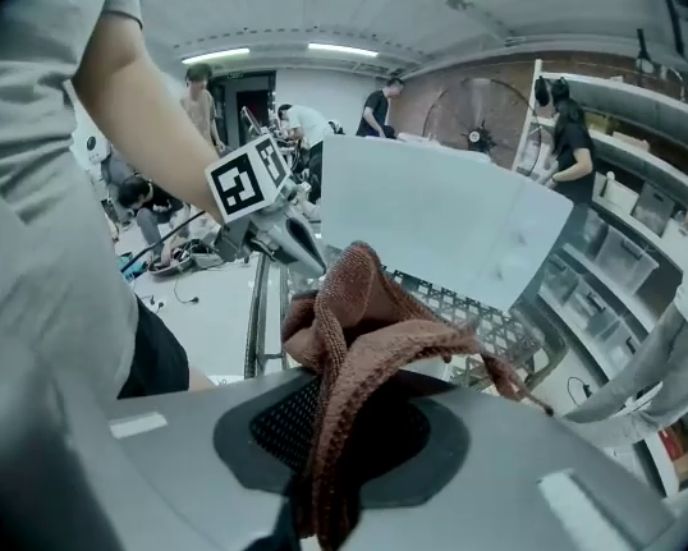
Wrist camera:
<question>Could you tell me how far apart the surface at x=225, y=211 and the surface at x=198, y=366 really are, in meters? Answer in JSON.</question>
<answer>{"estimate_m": 0.996}</answer>
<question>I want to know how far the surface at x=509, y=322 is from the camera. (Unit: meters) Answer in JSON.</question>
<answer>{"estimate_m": 0.322}</answer>
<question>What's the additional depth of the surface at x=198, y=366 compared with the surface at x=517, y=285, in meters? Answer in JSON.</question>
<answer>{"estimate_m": 0.508}</answer>
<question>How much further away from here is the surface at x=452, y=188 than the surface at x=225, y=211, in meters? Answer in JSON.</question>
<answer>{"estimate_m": 0.078}</answer>
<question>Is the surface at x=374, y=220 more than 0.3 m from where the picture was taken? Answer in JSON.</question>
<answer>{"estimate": true}</answer>
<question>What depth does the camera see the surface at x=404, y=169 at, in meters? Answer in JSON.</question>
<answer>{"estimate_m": 0.283}</answer>
